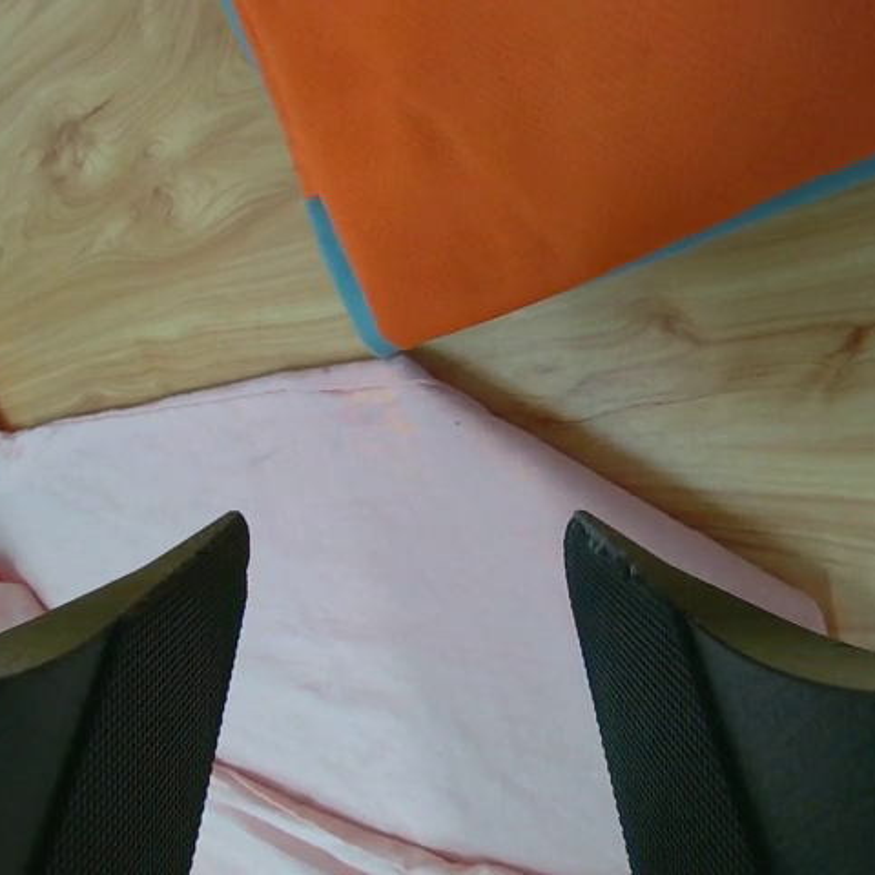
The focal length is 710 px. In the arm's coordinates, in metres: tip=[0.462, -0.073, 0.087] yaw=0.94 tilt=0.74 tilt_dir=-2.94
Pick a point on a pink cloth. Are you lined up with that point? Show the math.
Pink cloth: at (411, 730)
Where the gripper would land, going straight down: (545, 428)
Offset right in the image ≈ -0.051 m
Offset up in the image ≈ -0.146 m
Image right, in the arm's axes = (cos(yaw), sin(yaw)) = (cos(0.94), sin(0.94)) = (0.590, 0.808)
Image up, in the arm's axes = (-sin(yaw), cos(yaw)) = (-0.808, 0.590)
Move = offset right × image right + offset up × image up = -0.051 × (0.590, 0.808) + (-0.146) × (-0.808, 0.590) = (0.088, -0.127) m
Goal = tip + move = (0.462, -0.073) + (0.088, -0.127) = (0.550, -0.200) m
Length of the move = √(0.088² + (-0.127)²) = 0.155 m
Lined up (within 0.02 m)? 0.155 ≥ 0.02, so no
